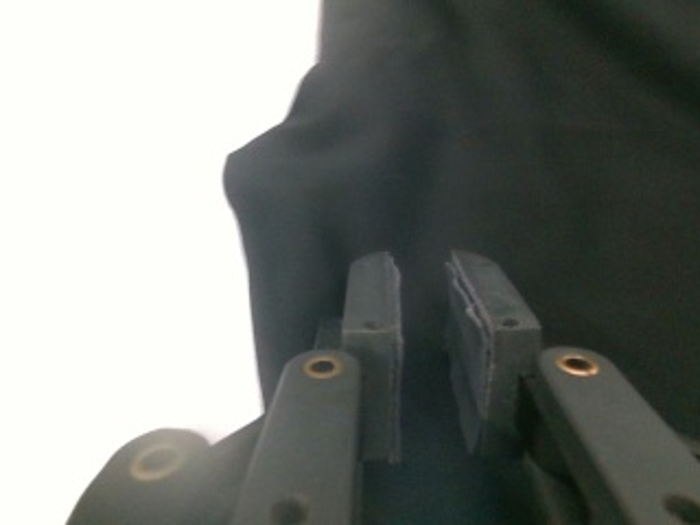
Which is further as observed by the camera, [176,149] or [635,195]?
[176,149]

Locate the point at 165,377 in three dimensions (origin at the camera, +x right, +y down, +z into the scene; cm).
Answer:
(-5.5, 3.4, 14.4)

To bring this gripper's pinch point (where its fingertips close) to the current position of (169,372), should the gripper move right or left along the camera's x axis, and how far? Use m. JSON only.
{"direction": "left", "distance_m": 0.069}

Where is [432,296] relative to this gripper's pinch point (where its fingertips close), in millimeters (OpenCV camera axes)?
(9, 4, 27)

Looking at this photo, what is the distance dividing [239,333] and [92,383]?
4.9cm

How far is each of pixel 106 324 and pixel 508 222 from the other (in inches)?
5.10

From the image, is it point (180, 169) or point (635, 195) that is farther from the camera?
point (180, 169)

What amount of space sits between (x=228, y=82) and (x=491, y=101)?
3.88 inches

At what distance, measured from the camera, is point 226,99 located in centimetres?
18.1

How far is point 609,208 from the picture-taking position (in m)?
0.14

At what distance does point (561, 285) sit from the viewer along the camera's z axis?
0.13 m

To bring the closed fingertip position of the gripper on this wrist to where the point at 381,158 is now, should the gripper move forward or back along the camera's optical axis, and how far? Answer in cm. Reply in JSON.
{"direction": "forward", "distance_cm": 5.0}

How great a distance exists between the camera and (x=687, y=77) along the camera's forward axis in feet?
0.47

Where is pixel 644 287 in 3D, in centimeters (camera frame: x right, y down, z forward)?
(8.2, 0.7, 12.7)

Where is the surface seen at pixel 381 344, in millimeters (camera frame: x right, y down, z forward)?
(5, 13, 74)

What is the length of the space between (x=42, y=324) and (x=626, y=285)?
178mm

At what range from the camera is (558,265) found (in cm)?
13.5

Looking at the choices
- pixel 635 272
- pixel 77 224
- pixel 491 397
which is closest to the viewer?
pixel 491 397

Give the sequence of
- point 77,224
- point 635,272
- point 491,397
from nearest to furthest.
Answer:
point 491,397, point 635,272, point 77,224

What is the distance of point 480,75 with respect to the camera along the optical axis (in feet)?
0.53

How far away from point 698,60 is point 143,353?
0.19 metres

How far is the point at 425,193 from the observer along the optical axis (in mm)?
156

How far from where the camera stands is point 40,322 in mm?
157

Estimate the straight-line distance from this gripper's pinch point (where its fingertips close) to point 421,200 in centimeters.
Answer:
5.2

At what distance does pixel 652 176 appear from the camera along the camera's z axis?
13.9 cm
